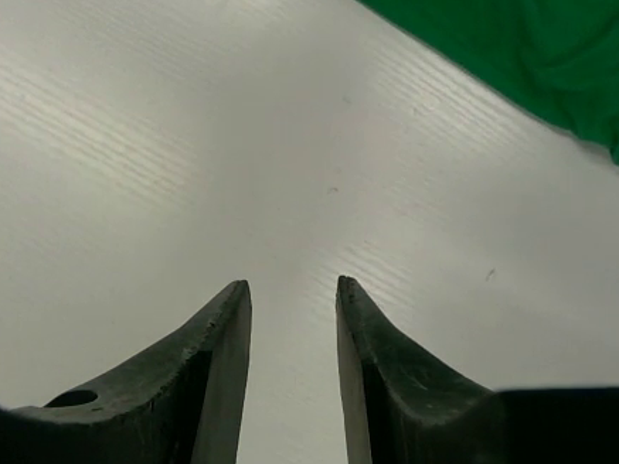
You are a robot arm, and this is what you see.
1. Estimate, in the real 3D scene, the distance from the spot at pixel (126, 251) to the spot at pixel (309, 221). Reply in plain English.
Straight-line distance, the spot at pixel (126, 251) to the spot at pixel (309, 221): 9.9 centimetres.
2. What is the true 3D distance from the spot at pixel (320, 350) to the spot at pixel (339, 217)? Reply in plain English.
The 3D distance between the spot at pixel (320, 350) and the spot at pixel (339, 217) comes to 7.5 centimetres.
3. The spot at pixel (309, 221): how much farther than the spot at pixel (166, 420)? Reply in plain English.
Compared with the spot at pixel (166, 420), the spot at pixel (309, 221) is farther from the lens by 21.8 centimetres.
4. What is the distance between the camera and the spot at pixel (429, 197)? Reply in plain English.
The camera is separated from the spot at pixel (429, 197) by 27.7 centimetres.
5. how far away is the spot at pixel (80, 65) from the camera in this shot
Reply in plain English.
From where the picture was taken, the spot at pixel (80, 65) is about 27.5 centimetres away.
6. Estimate depth: the spot at pixel (320, 350). Reply in plain English.
In camera coordinates, the spot at pixel (320, 350) has a depth of 30.4 centimetres.
